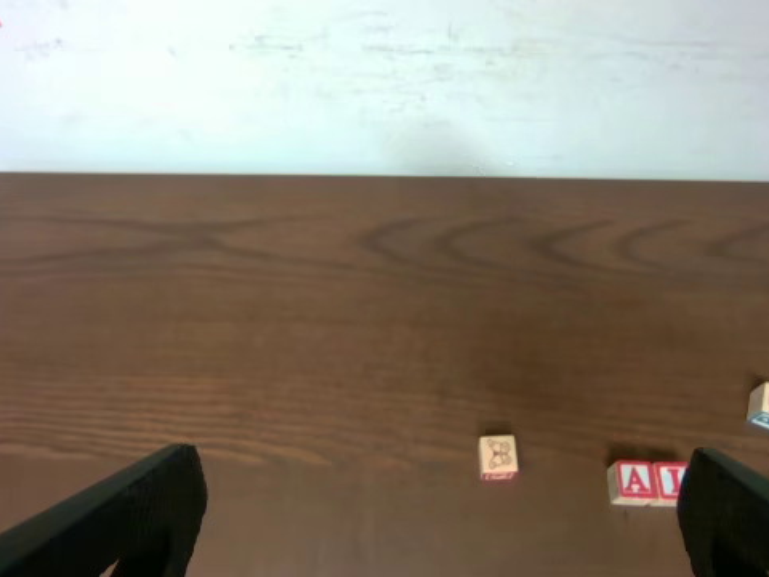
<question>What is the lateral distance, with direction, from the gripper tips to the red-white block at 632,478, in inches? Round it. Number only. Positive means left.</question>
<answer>-6</answer>
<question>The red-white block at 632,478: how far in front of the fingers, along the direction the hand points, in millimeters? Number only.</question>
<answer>247</answer>
